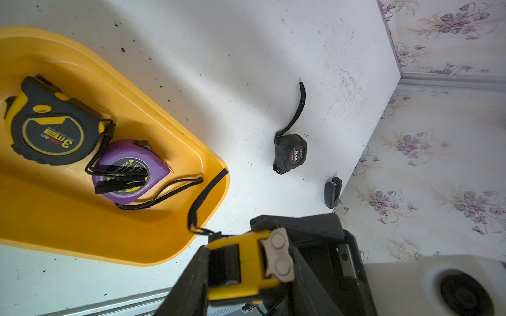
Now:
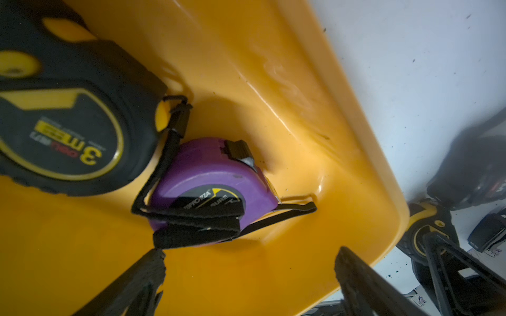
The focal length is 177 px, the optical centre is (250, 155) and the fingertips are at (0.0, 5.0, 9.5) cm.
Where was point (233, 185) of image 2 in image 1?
[140, 158]
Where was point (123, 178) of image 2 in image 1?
[80, 154]
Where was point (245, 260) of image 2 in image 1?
[162, 224]
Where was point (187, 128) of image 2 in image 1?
[113, 134]
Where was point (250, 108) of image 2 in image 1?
[150, 125]
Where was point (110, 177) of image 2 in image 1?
[74, 153]
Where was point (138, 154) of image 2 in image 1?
[89, 143]
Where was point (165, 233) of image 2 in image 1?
[103, 185]
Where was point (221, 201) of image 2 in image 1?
[134, 168]
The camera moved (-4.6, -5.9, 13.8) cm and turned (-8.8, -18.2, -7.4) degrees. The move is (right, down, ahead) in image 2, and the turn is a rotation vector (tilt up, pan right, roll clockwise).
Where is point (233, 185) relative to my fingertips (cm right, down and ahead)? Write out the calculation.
Same point in image 1: (140, 158)
Lens distortion: small
Corrected for the turn = (140, 158) rotated by (8.8, 18.2, 7.4) degrees = (208, 123)
Shift in y = 123 - 185 = -62 px
Pixels from centre = 123 - 155 = -32 px
Depth = (focal length * move down - pixels from centre * move ahead) / shift = (177 * (-5.9) - (-32) * 13.8) / (-62) = (-1044.3 - (-441.6)) / (-62) = -602.7 / (-62) = 9.7 cm
Right of the camera = (x - centre x) * depth / focal length = (233 - 250) * 9.7 / 177 = -0.9 cm
Down from the camera = (y - centre y) * depth / focal length = (185 - 155) * 9.7 / 177 = 1.6 cm
Offset = (right, down, depth) - fingertips = (-0.9, 1.6, 9.7) - (0.0, 5.0, 9.5) = (-0.9, -3.4, 0.2) cm
Between the fingers? no
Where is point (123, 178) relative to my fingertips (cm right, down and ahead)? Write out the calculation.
Same point in image 1: (80, 154)
Lens distortion: small
Corrected for the turn = (80, 154) rotated by (8.8, 18.2, 7.4) degrees = (166, 115)
Shift in y = 115 - 178 = -63 px
Pixels from centre = 115 - 155 = -40 px
Depth = (focal length * move down - pixels from centre * move ahead) / shift = (177 * (-5.9) - (-40) * 13.8) / (-63) = (-1044.3 - (-552)) / (-63) = -492.3 / (-63) = 7.8 cm
Right of the camera = (x - centre x) * depth / focal length = (123 - 250) * 7.8 / 177 = -5.6 cm
Down from the camera = (y - centre y) * depth / focal length = (178 - 155) * 7.8 / 177 = 1.0 cm
Offset = (right, down, depth) - fingertips = (-5.6, 1.0, 7.8) - (0.0, 5.0, 9.5) = (-5.6, -4.0, -1.7) cm
Between the fingers? no
